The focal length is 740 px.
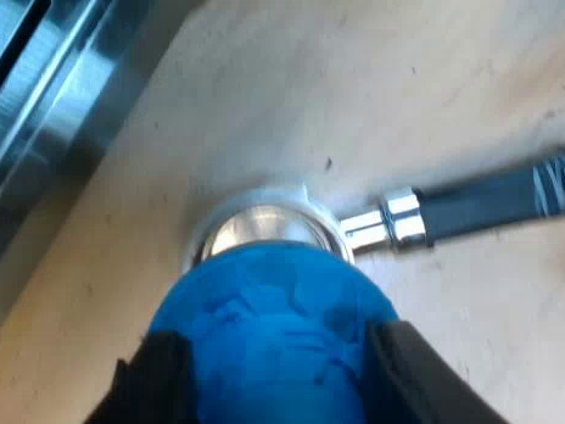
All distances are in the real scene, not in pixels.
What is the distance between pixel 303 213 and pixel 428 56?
0.270ft

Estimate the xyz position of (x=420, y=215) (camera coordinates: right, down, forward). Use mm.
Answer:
(50, 1, 271)

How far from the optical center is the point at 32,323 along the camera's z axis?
0.919ft

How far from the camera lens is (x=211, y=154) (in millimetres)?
287

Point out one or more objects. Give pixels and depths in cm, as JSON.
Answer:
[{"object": "portafilter", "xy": [252, 223], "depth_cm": 26.8}, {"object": "wooden table", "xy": [404, 34], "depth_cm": 29.5}, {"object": "blue tamper", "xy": [277, 308], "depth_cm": 11.8}]

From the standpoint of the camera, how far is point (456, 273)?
296mm

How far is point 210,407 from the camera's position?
10.5 cm

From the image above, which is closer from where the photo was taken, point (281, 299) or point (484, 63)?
point (281, 299)

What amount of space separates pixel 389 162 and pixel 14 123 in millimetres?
142

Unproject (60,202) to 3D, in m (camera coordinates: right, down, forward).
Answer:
(-0.075, -0.003, 0.248)

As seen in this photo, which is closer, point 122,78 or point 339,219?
point 122,78

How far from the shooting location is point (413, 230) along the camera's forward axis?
271mm

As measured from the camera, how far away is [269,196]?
279 mm

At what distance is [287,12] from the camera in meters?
0.291

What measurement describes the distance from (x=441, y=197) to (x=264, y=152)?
6.9 cm

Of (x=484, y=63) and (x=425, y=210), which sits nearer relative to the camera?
(x=425, y=210)

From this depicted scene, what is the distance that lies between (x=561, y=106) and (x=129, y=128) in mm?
171

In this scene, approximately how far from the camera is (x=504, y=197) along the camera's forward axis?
27.1cm
